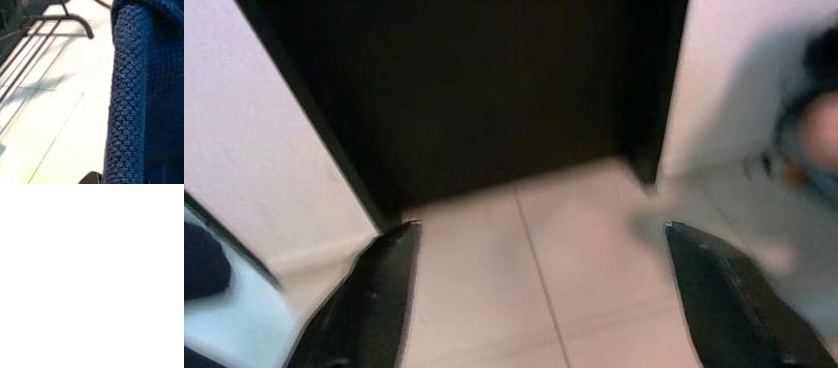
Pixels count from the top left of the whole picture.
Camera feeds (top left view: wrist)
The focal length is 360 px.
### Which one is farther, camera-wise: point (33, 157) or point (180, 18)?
point (33, 157)

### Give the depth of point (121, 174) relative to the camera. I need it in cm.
7.0

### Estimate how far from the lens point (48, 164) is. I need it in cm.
115.8

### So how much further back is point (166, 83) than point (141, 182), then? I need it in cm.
2.7

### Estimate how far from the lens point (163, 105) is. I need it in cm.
10.0

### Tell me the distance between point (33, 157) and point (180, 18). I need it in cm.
117.0

